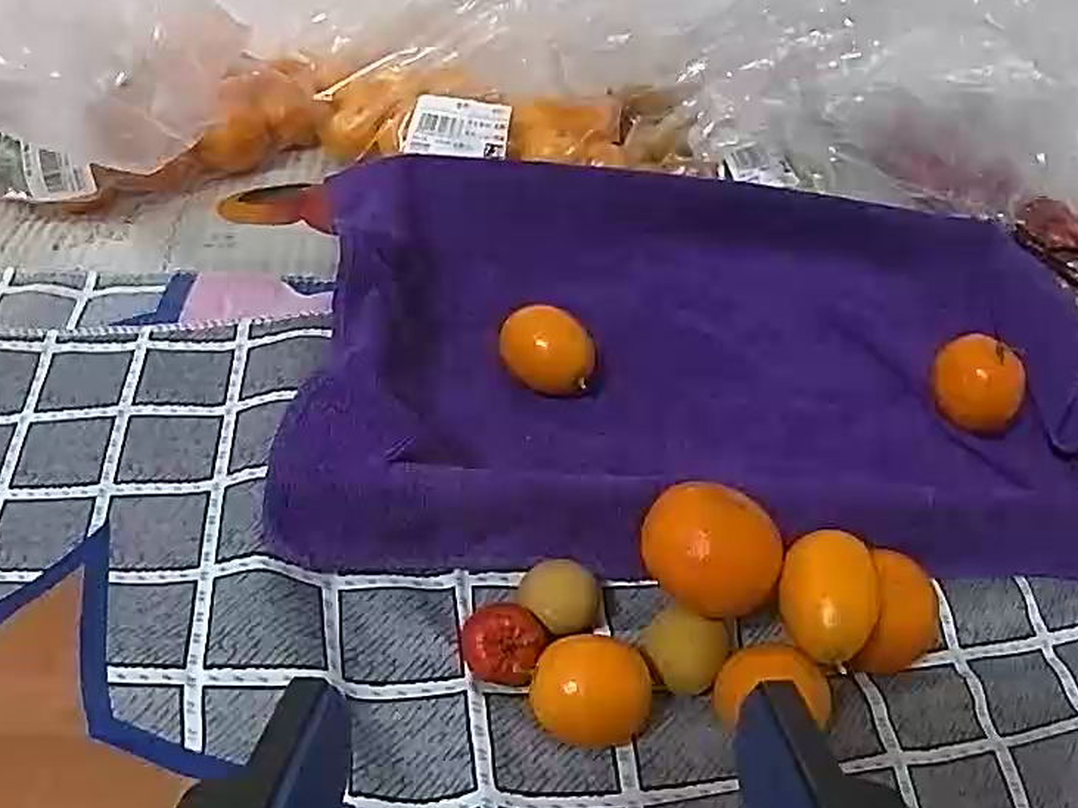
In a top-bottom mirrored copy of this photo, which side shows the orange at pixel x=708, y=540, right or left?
right
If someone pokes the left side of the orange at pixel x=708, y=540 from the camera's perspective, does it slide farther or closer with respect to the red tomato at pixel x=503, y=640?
farther
